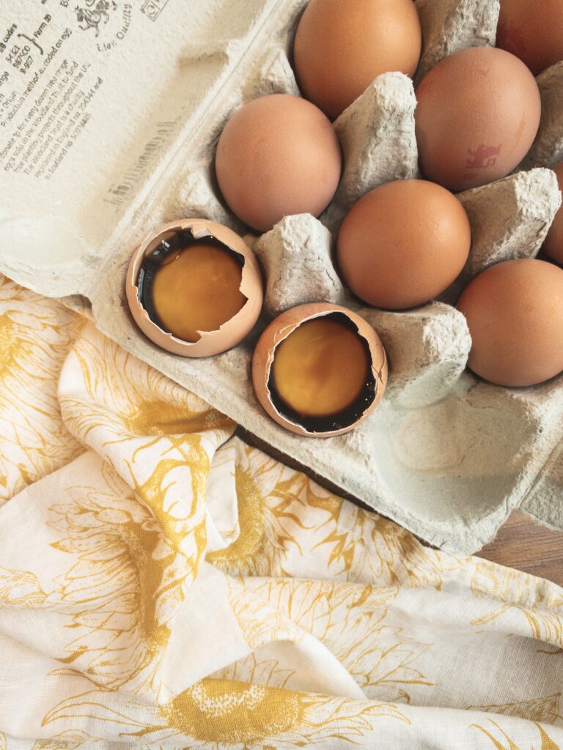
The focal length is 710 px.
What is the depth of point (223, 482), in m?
0.264
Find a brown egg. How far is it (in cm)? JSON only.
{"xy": [476, 118], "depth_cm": 22.4}
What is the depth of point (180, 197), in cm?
23.7
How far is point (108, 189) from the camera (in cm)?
24.9
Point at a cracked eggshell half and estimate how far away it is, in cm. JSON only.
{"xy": [224, 329], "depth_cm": 22.4}
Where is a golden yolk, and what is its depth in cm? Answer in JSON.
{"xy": [320, 368], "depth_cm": 23.3}
